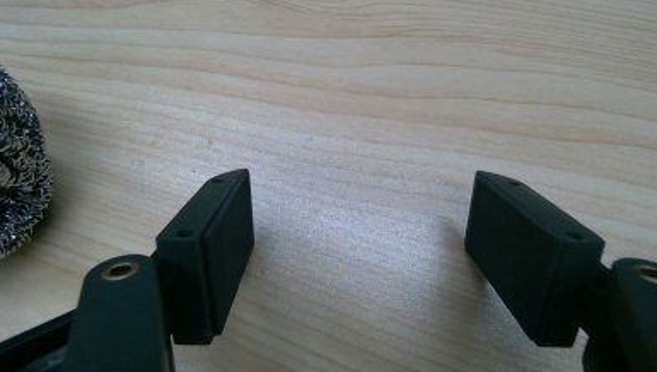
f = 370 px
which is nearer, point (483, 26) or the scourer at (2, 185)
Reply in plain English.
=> It looks like the scourer at (2, 185) is nearer.
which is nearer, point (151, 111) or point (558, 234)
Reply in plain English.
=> It looks like point (558, 234) is nearer.
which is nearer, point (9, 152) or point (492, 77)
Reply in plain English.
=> It looks like point (9, 152) is nearer.
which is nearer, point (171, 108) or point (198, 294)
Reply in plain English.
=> It looks like point (198, 294) is nearer.
